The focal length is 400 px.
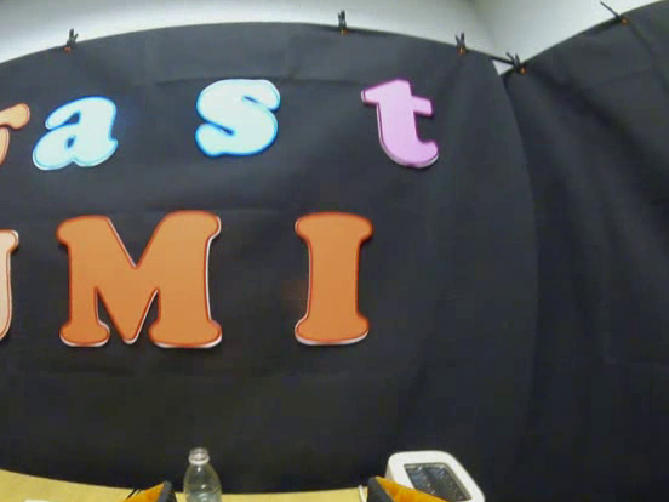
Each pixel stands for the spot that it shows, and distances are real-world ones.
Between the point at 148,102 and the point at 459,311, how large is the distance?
2.961 ft

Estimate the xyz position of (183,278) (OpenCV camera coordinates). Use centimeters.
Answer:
(-29.4, 5.5, 72.1)

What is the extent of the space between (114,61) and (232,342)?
0.893 m

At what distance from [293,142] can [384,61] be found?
463mm

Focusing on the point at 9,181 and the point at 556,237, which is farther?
the point at 556,237

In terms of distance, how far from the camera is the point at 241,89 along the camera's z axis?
2.835ft

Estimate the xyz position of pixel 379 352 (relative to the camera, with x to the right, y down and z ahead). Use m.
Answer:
(0.100, 0.235, 0.786)

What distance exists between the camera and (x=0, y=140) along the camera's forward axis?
0.667 meters

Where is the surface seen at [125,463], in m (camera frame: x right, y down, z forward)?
(-0.443, 0.514, 0.631)

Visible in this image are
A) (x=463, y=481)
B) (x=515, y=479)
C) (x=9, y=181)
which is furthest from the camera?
(x=515, y=479)

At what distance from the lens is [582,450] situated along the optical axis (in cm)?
65.2

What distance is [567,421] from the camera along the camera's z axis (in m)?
0.715

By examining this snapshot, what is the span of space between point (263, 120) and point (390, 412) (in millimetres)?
791

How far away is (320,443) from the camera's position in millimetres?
728

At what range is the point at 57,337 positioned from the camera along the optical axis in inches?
25.15

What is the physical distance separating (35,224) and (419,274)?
851 millimetres

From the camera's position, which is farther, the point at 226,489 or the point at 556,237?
the point at 556,237

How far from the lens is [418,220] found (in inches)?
34.27

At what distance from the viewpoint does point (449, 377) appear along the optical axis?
80.2 centimetres

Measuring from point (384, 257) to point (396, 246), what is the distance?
41 millimetres

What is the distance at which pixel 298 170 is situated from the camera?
2.718 ft

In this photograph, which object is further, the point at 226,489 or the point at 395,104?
the point at 395,104

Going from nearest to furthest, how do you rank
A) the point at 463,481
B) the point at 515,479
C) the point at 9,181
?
1. the point at 463,481
2. the point at 9,181
3. the point at 515,479
